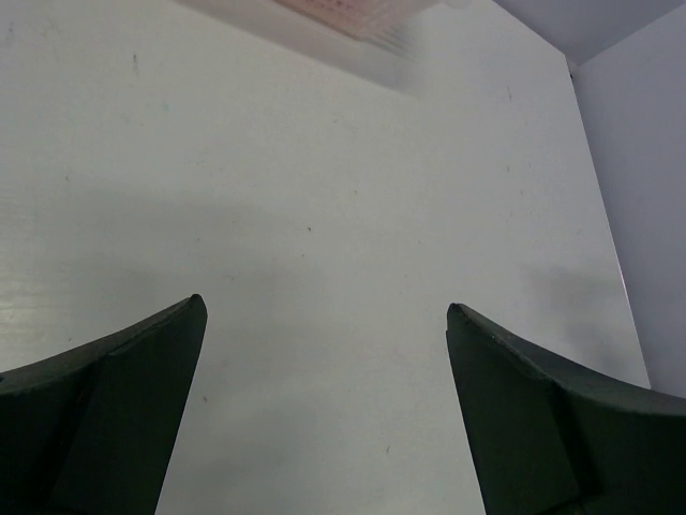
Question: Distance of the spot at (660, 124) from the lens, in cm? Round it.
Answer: 72 centimetres from the camera.

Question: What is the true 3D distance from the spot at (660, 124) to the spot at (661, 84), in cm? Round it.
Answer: Roughly 7 centimetres in a straight line.

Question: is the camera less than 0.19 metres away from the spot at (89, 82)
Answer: nope

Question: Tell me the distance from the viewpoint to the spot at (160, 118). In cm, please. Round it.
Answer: The camera is 28 centimetres from the spot at (160, 118).

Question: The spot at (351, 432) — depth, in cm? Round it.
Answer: 30 centimetres or so.

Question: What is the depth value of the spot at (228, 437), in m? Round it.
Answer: 0.25 metres, roughly.

